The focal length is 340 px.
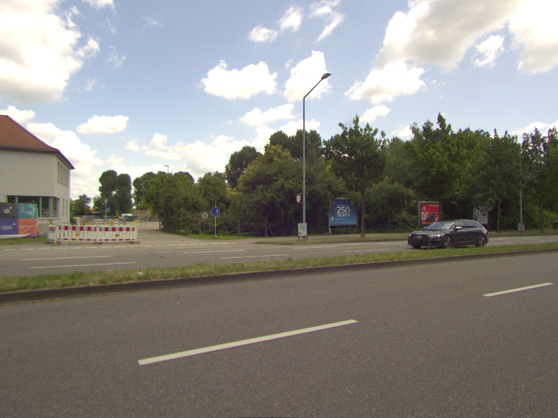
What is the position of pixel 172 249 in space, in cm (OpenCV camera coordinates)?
(-473, 173, 1508)

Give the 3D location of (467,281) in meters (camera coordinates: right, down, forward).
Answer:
(4.01, 1.50, 7.48)

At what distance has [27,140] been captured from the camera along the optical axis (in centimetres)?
3430

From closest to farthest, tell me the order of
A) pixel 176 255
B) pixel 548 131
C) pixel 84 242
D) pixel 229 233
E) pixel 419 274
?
1. pixel 419 274
2. pixel 176 255
3. pixel 84 242
4. pixel 229 233
5. pixel 548 131

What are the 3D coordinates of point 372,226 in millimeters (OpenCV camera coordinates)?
(10277, 1872, 38310)

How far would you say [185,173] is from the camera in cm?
4207

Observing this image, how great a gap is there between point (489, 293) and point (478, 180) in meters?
35.6

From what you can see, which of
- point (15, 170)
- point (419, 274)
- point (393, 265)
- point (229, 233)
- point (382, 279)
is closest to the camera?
point (382, 279)

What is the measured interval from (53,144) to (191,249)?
28499mm

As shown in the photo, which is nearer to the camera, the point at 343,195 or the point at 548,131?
the point at 343,195

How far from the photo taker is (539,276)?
8377 millimetres

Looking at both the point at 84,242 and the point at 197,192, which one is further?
the point at 197,192

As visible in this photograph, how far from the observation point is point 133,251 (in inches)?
552

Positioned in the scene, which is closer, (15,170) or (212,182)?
(15,170)

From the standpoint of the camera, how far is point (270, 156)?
3569cm

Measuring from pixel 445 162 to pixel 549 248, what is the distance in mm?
15355

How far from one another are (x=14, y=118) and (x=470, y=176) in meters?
50.4

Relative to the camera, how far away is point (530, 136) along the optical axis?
4236 cm

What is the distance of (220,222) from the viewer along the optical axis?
3304 centimetres

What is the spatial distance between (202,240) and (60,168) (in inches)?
1128

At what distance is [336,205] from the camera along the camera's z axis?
3638 cm

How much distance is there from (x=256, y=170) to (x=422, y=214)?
73.0 ft

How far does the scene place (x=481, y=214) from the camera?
48.5 metres
